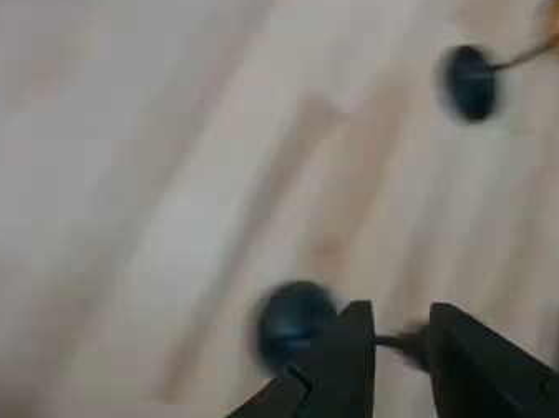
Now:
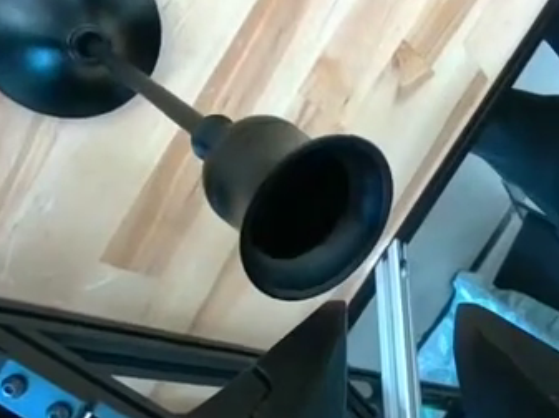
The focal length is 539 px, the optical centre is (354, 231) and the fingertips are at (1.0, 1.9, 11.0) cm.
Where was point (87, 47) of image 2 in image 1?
[313, 338]
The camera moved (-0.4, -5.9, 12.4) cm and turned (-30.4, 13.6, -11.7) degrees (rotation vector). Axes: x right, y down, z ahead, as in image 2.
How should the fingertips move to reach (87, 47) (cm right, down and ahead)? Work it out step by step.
Match in image 1: (313, 338)
Lens distortion: small
With the camera's turn undone = (313, 338) rotated by (30.4, -13.6, 11.7) degrees = (181, 16)
Disparity in x = 181 - 87 = 94 px
Pixels from centre = 181 - 354 = -173 px
Depth = (focal length * move right - pixels from centre * move ahead) / disparity = (539 * (-0.4) - (-173) * 12.4) / 94 = (-215.6 - (-2145.2)) / 94 = 1929.6 / 94 = 20.5 cm
Right of the camera ≈ -10.3 cm
Down from the camera ≈ -7.1 cm
From the fingertips = (right, down, depth) - fingertips = (-10.3, -7.1, 20.5) - (1.0, 1.9, 11.0) = (-11.3, -9.0, 9.5) cm
Would the fingertips close on that exact spot? no
